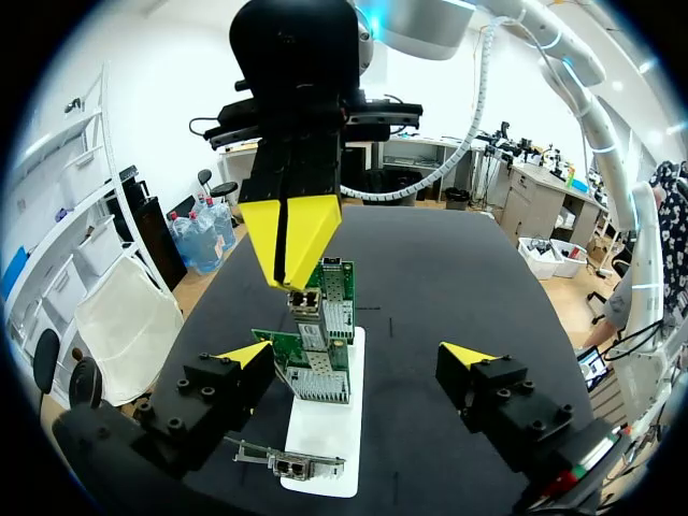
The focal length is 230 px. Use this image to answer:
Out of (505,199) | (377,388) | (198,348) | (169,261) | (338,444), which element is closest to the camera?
(338,444)

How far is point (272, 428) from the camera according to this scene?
0.197 m

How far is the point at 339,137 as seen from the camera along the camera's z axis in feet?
0.357

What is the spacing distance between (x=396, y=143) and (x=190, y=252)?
2.434 m

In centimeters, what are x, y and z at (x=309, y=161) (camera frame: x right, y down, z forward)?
(-2.3, -5.0, 10.3)

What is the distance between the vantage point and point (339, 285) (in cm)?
20.6

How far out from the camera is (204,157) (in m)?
1.910

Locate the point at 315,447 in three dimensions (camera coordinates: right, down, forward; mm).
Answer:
(-42, 197, 179)

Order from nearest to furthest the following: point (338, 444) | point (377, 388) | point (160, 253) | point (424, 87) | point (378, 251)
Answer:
1. point (338, 444)
2. point (377, 388)
3. point (378, 251)
4. point (160, 253)
5. point (424, 87)

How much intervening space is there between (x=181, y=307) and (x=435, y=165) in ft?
9.343

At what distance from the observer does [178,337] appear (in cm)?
28.1

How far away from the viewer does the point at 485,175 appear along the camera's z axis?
2083 millimetres

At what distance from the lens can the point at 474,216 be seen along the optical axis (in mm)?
596

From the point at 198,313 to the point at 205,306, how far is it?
2.0cm

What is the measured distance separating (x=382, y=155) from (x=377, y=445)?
2.639m

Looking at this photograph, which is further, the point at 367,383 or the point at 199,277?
the point at 199,277

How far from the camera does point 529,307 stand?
12.75 inches

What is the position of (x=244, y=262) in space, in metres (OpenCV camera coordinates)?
(-0.234, 0.000, 0.442)

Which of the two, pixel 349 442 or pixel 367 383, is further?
pixel 367 383

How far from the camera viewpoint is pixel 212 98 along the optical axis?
169.5 cm

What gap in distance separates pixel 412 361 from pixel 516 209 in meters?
1.970

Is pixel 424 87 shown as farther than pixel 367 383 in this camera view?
Yes

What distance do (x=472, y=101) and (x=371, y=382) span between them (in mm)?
3076
